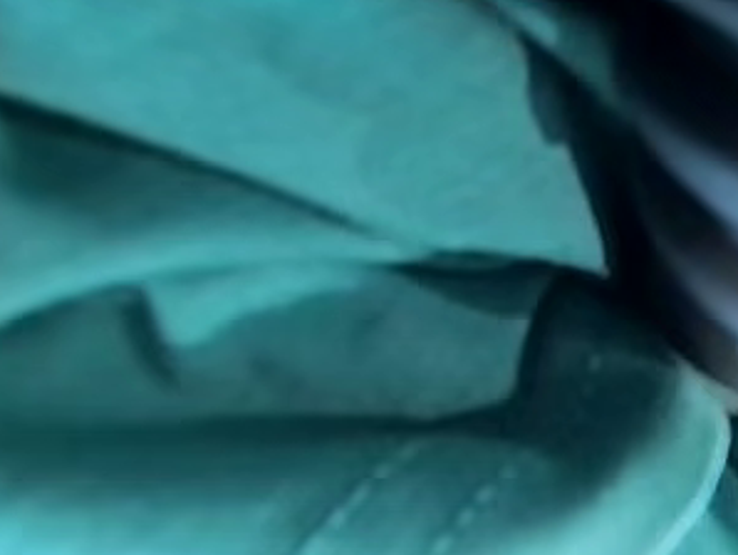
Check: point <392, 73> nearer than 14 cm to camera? Yes.
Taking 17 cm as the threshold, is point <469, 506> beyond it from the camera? No.
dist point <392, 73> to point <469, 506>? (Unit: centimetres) 4.9 cm.
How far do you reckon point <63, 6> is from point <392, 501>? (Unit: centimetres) 6.2 cm.
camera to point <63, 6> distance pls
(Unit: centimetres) 8.5 cm.
